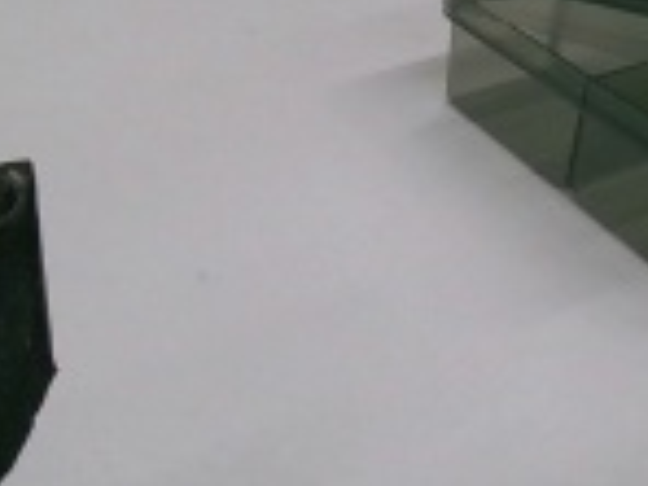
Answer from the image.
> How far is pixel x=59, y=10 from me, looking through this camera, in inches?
around 14.6 inches
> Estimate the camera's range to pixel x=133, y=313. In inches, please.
around 9.6 inches
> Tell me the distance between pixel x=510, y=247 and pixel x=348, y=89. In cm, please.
around 9.4 centimeters
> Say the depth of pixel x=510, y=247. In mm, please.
around 265 millimeters
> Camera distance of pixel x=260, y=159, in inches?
around 11.6 inches
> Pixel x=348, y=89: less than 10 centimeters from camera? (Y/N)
N
